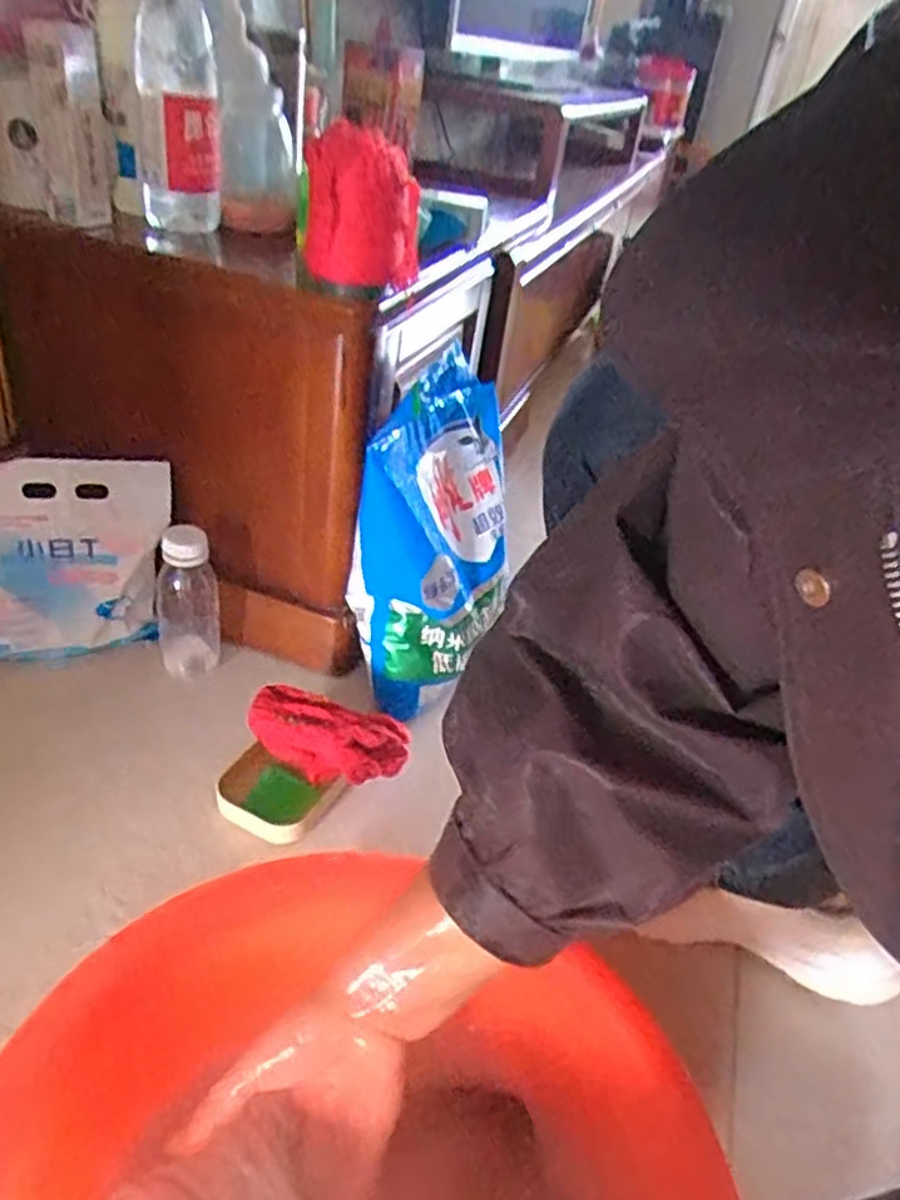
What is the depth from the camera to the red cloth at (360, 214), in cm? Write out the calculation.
Edges: (345, 119), (346, 288)
True size across the view ≈ 12.8 cm
Size in pixels = √((346 − 345)² + (288 − 119)²) = 169 px
Focal length ≈ 800 px
Distance from the camera = focal length × true size ÷ size in pixels = 800 × 12.8 ÷ 169 = 60.6 cm
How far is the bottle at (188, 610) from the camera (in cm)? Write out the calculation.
Edges: (183, 524), (189, 678)
True size across the view ≈ 14.8 cm
Size in pixels = √((189 − 183)² + (678 − 524)²) = 154 px
Distance from the camera = focal length × true size ÷ size in pixels = 800 × 14.8 ÷ 154 = 76.9 cm
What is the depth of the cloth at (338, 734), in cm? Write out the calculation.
Edges: (247, 714), (406, 762)
True size across the view ≈ 14.2 cm
Size in pixels = √((406 − 247)² + (762 − 714)²) = 166 px
Distance from the camera = focal length × true size ÷ size in pixels = 800 × 14.2 ÷ 166 = 68.4 cm
